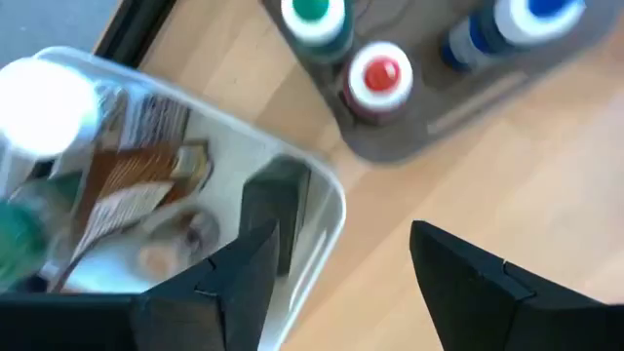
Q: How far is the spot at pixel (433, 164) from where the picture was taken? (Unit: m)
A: 0.240
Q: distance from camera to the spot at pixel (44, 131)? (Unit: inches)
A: 5.7
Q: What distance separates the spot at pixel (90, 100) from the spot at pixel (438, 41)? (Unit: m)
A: 0.215
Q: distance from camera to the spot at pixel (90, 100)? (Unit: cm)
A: 15.0
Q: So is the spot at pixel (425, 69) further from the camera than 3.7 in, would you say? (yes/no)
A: yes
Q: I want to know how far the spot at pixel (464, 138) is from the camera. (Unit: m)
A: 0.233
